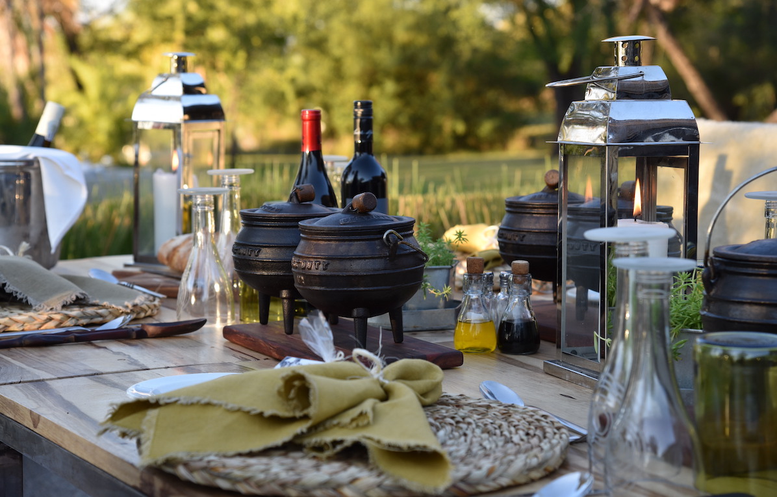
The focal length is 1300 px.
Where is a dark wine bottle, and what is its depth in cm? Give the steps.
Location: (364, 162)
Endpoints: (360, 100), (376, 211)
Size in the image = sqrt((376 - 360)^2 + (211 - 100)^2) = 112 px
Actual size ≈ 17.9 cm
Distance from the camera = focal length * actual size / size in the image = 1300 * 17.9 / 112 = 207.8 cm
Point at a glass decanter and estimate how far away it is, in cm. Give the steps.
Location: (229, 240)
Endpoints: (225, 170), (245, 321)
Size in the image = sqrt((245 - 225)^2 + (321 - 170)^2) = 152 px
Actual size ≈ 24.3 cm
Distance from the camera = focal length * actual size / size in the image = 1300 * 24.3 / 152 = 207.8 cm
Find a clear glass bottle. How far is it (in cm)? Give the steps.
Location: (620, 342)
Endpoints: (597, 488), (634, 227)
Size in the image = sqrt((634 - 597)^2 + (488 - 227)^2) = 264 px
Actual size ≈ 25.8 cm
Distance from the camera = focal length * actual size / size in the image = 1300 * 25.8 / 264 = 127.0 cm
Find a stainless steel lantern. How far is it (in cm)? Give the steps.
Location: (619, 191)
Endpoints: (575, 381), (650, 39)
Size in the image = sqrt((650 - 575)^2 + (381 - 39)^2) = 350 px
Actual size ≈ 44.2 cm
Distance from the camera = focal length * actual size / size in the image = 1300 * 44.2 / 350 = 164.2 cm
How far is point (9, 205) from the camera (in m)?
2.272
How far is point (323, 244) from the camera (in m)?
1.682
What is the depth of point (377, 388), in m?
1.382
